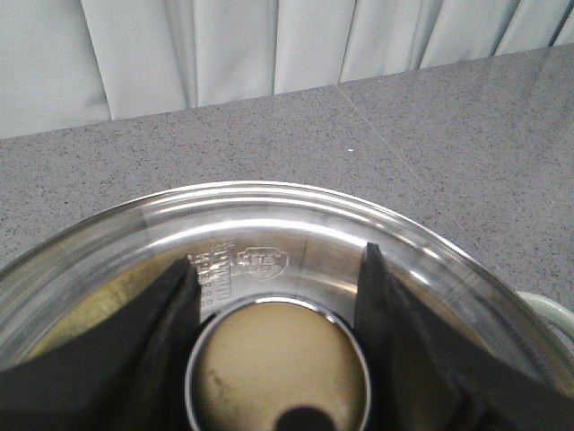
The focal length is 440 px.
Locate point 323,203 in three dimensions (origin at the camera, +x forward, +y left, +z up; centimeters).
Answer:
(20.5, -1.7, -0.4)

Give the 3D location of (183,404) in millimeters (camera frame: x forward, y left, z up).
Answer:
(93, 22, -44)

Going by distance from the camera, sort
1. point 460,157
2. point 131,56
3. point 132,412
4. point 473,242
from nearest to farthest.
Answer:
1. point 132,412
2. point 473,242
3. point 131,56
4. point 460,157

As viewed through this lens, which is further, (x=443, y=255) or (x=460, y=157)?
(x=460, y=157)

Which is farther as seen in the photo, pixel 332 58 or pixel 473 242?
pixel 332 58

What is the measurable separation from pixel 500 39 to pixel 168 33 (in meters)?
0.48

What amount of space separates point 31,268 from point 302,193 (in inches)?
4.44

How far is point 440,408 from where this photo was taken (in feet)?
0.24

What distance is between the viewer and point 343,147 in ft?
1.57

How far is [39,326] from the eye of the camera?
0.15 m

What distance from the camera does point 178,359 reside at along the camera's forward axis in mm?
100

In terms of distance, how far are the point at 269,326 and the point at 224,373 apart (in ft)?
0.04

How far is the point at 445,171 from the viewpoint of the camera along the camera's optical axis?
0.46m

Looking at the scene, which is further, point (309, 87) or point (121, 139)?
point (309, 87)

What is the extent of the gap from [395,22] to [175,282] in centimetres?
52.8

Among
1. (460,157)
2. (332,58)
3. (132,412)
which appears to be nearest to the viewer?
(132,412)

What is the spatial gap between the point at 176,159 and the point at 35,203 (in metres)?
0.13

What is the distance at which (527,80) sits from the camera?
618 mm

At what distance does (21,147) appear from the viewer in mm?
436

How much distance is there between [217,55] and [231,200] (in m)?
0.32

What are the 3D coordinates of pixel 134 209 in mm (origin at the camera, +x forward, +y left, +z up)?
(185, 64, -6)

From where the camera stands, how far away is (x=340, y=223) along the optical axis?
0.20 meters

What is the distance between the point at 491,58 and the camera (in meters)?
0.66
